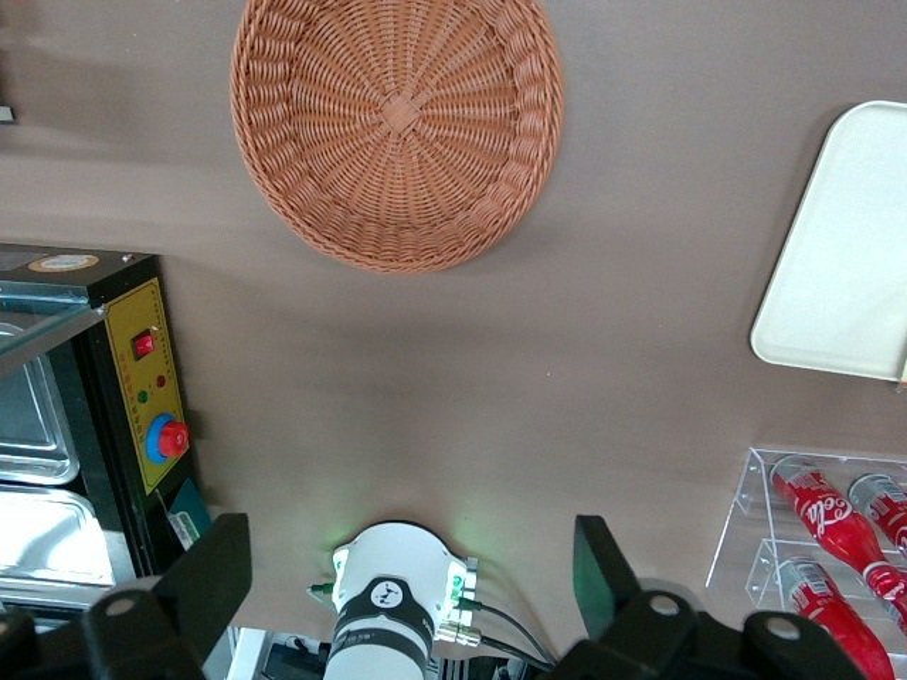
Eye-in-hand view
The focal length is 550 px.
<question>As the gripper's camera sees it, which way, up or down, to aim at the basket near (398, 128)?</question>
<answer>up</answer>
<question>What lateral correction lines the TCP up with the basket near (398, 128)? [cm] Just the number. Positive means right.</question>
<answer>-4.1</answer>
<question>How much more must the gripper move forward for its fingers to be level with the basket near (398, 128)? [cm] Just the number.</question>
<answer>39.9</answer>
